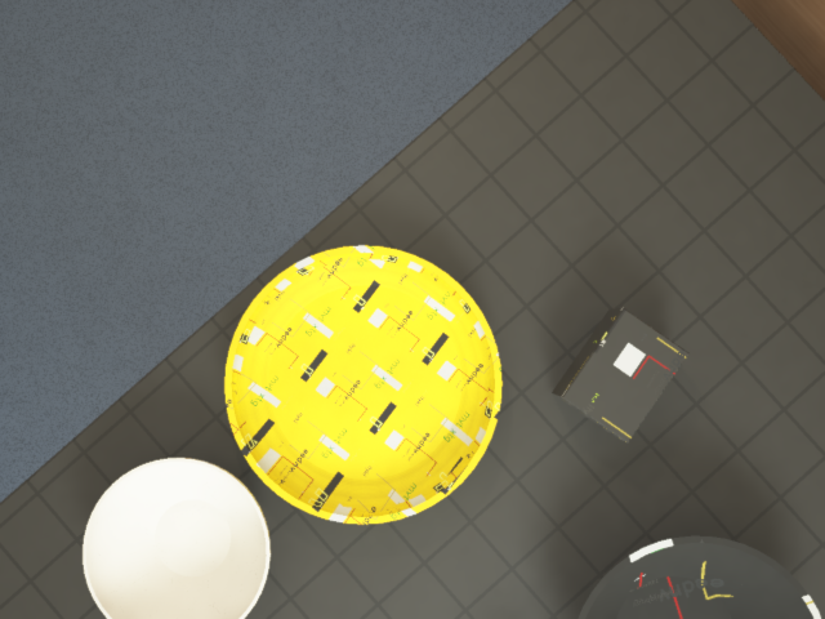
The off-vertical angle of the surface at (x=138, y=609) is 43 degrees.
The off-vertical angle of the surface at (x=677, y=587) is 90 degrees.
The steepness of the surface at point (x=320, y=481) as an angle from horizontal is 29 degrees.
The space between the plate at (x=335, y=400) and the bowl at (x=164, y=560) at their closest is 1 centimeter.
